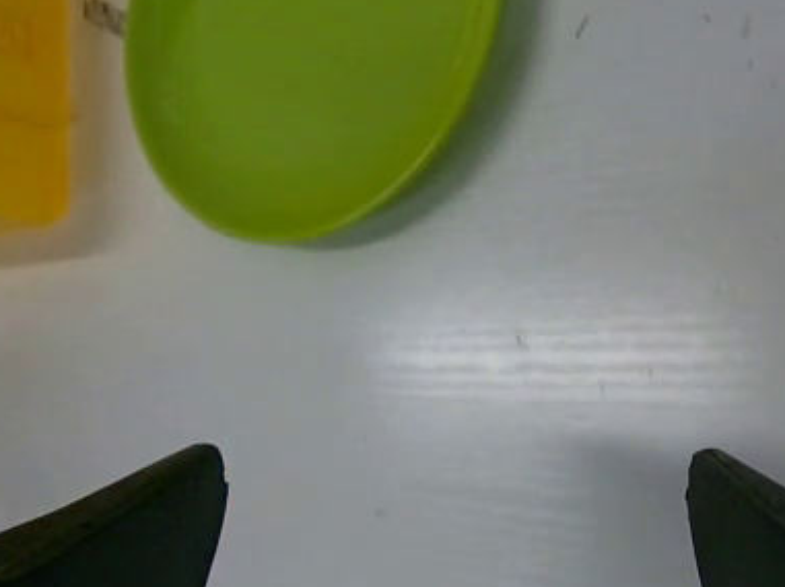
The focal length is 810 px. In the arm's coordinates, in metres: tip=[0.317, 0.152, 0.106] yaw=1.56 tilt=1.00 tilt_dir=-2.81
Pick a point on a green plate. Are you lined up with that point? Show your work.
Green plate: pixel (312, 17)
Where the gripper would land if lowered vertically: (612, 443)
Error right in the picture ≈ -0.103 m
Error up in the picture ≈ 0.142 m
Picture right, in the arm's axes = (cos(yaw), sin(yaw)) = (cos(1.56), sin(1.56)) = (0.011, 1.000)
Picture up, in the arm's axes = (-sin(yaw), cos(yaw)) = (-1.000, 0.011)
Move = error right × picture right + error up × picture up = -0.103 × (0.011, 1.000) + 0.142 × (-1.000, 0.011) = (-0.143, -0.101) m
Goal = tip + move = (0.317, 0.152) + (-0.143, -0.101) = (0.174, 0.051) m
Length of the move = √((-0.143)² + (-0.101)²) = 0.175 m
Lined up (within 0.02 m)? 0.175 ≥ 0.02, so no
